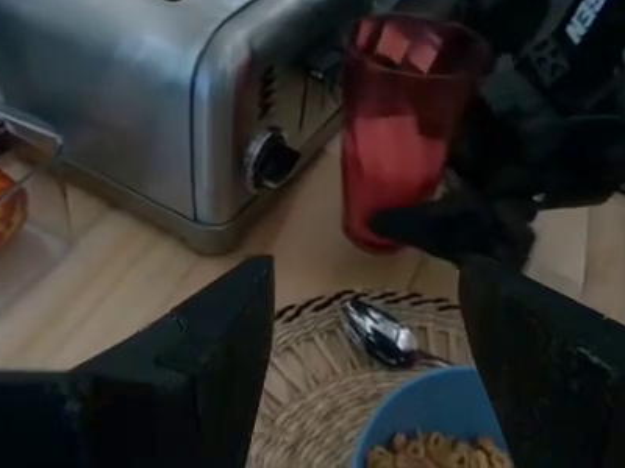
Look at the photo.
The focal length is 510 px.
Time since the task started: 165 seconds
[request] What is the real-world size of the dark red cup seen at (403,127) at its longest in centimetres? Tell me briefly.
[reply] About 16.4cm.
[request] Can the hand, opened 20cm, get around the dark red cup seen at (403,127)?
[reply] yes
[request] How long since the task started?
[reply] It has been 165 seconds since the task started.
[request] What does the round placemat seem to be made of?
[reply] Woven natural fiber
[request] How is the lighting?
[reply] Dim
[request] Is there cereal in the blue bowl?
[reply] Yes, the blue bowl has ring-shaped cereal in it.
